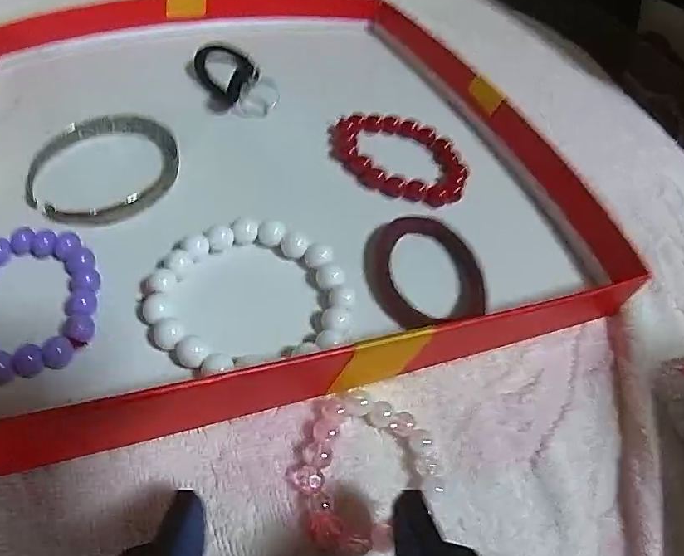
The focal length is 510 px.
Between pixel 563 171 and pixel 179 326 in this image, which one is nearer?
pixel 179 326

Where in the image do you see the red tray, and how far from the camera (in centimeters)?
(163, 397), 10.9 centimeters

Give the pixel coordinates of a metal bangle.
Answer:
(104, 168)

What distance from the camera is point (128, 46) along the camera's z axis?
261mm

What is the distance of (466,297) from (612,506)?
3.71 inches

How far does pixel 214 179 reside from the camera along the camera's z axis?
0.20 meters

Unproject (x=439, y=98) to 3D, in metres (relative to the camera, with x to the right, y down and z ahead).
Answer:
(0.060, -0.110, 0.293)

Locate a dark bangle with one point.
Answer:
(427, 267)

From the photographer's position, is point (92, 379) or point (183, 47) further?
point (183, 47)

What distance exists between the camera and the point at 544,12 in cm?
82.2

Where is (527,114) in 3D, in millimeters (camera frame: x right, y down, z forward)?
(132, -121, 336)

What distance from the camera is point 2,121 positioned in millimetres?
201

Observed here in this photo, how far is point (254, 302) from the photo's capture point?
0.531ft

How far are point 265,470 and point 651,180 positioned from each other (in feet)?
1.18

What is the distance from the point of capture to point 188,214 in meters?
0.18

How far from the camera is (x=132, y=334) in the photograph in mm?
145

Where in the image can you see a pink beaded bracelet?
(360, 460)

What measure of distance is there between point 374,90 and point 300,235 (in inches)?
5.45

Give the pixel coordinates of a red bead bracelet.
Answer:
(396, 157)

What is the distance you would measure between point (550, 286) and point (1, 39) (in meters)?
0.32

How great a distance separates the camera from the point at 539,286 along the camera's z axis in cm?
20.5

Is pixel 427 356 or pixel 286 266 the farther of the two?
pixel 286 266
